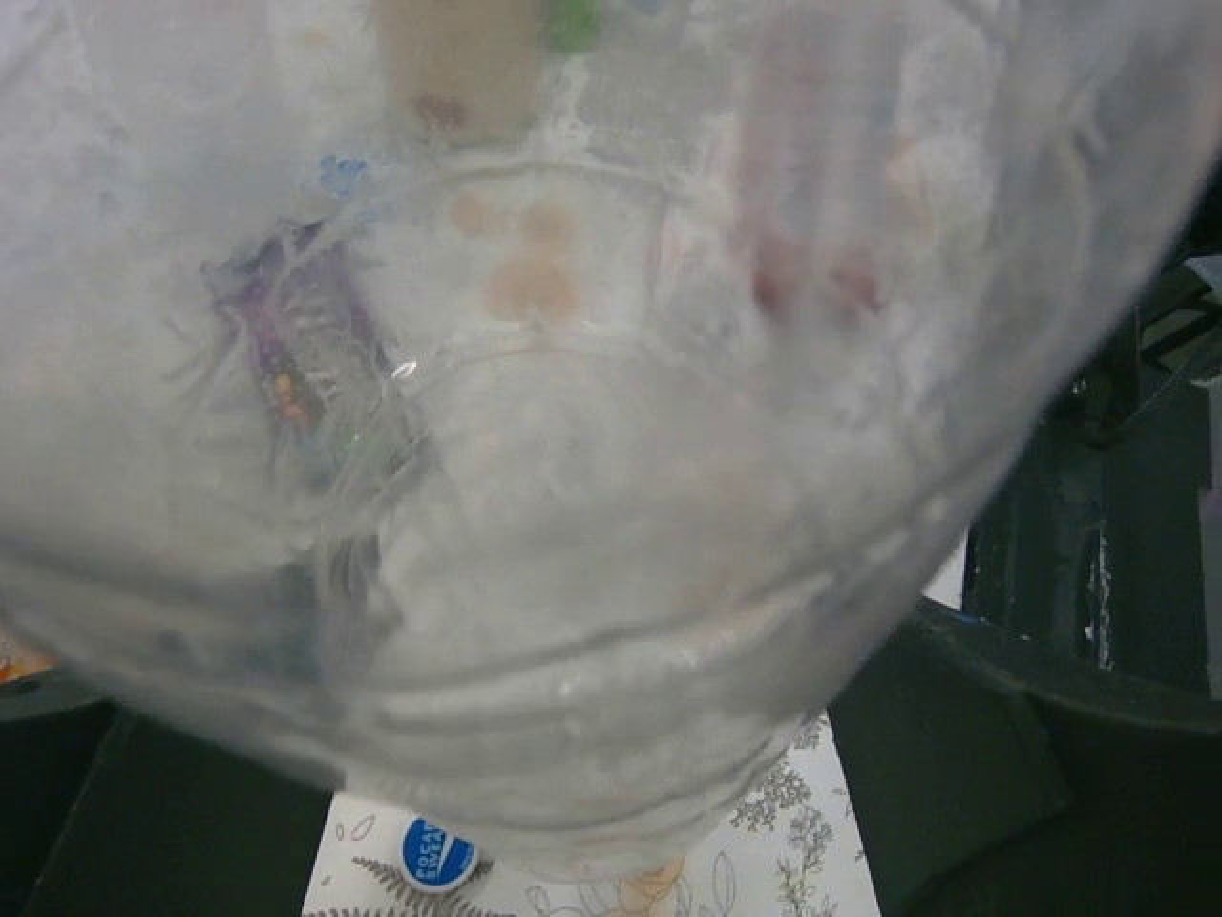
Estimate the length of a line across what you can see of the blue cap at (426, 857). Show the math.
True size ~ 2.6 cm
Endpoints: (399, 844), (468, 878)
Apparent size = sqrt((468 - 399)**2 + (878 - 844)**2) = 77 px
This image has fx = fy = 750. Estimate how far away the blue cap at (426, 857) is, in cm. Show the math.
Depth = focal length * true size / apparent size = 750 * 2.6 / 77 = 25.3 cm
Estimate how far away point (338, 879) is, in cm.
26.3
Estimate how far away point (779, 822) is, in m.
0.293
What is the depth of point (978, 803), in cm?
8.9
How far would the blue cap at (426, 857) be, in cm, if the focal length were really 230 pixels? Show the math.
Depth = focal length * true size / apparent size = 230 * 2.6 / 77 = 7.8 cm
